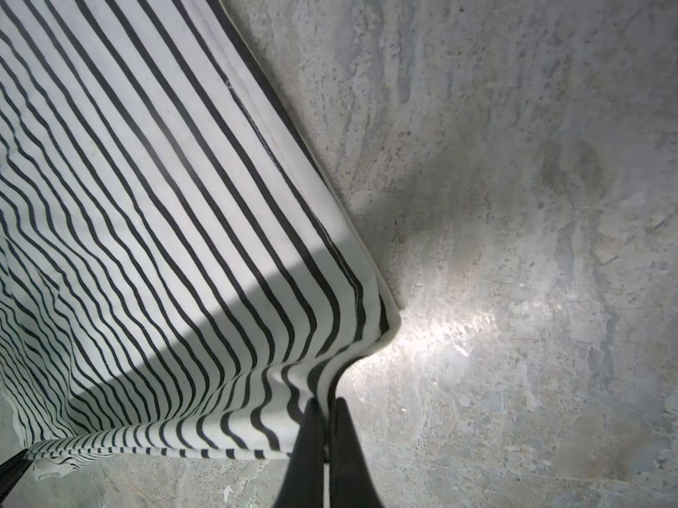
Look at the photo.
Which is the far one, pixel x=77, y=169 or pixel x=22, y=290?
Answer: pixel x=22, y=290
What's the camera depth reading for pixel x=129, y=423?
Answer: 26.9 cm
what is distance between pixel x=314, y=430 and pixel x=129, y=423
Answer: 29.7 cm
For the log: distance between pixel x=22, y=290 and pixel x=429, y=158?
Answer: 39.6 cm
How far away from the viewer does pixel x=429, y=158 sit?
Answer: 12.8 cm
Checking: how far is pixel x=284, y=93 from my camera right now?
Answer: 14.0 cm
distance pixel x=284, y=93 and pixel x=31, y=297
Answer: 33.4 cm
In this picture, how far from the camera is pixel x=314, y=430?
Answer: 7.7 cm
